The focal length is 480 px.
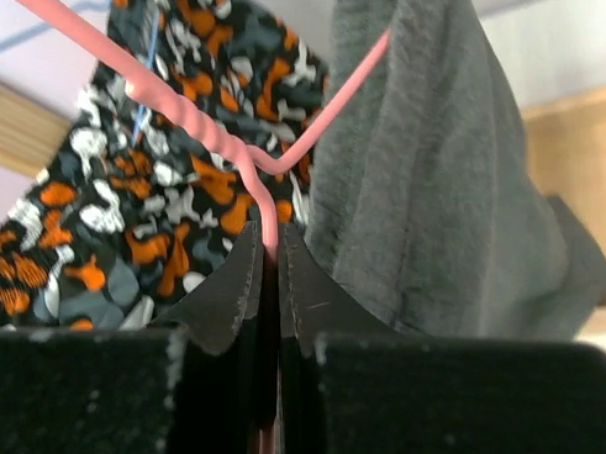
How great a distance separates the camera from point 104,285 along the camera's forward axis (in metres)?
0.289

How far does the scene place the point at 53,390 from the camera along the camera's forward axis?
0.122 feet

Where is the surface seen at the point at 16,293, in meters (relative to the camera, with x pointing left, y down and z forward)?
(0.164, 0.038, 0.258)

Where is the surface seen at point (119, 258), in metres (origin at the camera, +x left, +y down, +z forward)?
(0.120, 0.020, 0.300)

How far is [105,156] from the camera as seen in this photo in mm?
321

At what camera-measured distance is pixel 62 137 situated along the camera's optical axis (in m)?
0.306

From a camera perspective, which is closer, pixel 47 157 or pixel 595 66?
pixel 47 157

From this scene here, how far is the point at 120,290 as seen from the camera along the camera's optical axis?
0.964 ft

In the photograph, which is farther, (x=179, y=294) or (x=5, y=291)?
(x=179, y=294)

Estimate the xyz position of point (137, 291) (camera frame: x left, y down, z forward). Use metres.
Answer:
(0.109, 0.041, 0.302)

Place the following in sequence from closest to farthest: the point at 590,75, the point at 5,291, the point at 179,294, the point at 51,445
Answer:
the point at 51,445
the point at 5,291
the point at 179,294
the point at 590,75

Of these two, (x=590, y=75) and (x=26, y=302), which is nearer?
(x=26, y=302)

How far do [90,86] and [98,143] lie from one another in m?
0.040

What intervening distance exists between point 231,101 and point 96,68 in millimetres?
109

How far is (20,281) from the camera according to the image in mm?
261

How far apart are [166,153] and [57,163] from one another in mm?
75

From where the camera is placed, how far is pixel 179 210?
368 mm

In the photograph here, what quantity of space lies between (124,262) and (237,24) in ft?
0.729

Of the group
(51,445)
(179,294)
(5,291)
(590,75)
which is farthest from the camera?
(590,75)

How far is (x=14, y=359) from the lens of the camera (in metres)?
0.038

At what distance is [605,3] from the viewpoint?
0.587 meters

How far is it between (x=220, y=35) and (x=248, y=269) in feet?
1.100

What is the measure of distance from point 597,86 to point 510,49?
126 mm
